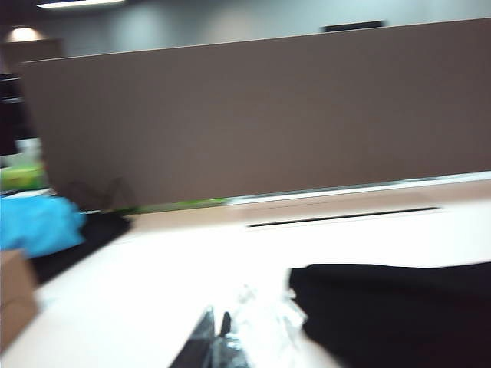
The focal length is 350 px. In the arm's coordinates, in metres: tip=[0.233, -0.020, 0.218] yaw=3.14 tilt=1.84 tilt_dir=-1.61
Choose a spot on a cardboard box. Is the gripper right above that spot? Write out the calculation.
Cardboard box: pixel (16, 296)
Spot straight below the gripper: below the image
Gap right in the image ≈ -0.295 m
Gap up in the image ≈ 0.300 m
Image right, in the arm's axes = (cos(yaw), sin(yaw)) = (cos(3.14), sin(3.14)) = (-1.000, 0.002)
Image up, in the arm's axes = (-sin(yaw), cos(yaw)) = (-0.002, -1.000)
Move = gap right × image right + gap up × image up = -0.295 × (-1.000, 0.002) + 0.300 × (-0.002, -1.000) = (0.294, -0.301) m
Goal = tip + move = (0.233, -0.020) + (0.294, -0.301) = (0.527, -0.321) m
Length of the move = √(0.294² + (-0.301)²) = 0.421 m
Lined up (within 0.02 m)? 0.421 ≥ 0.02, so no
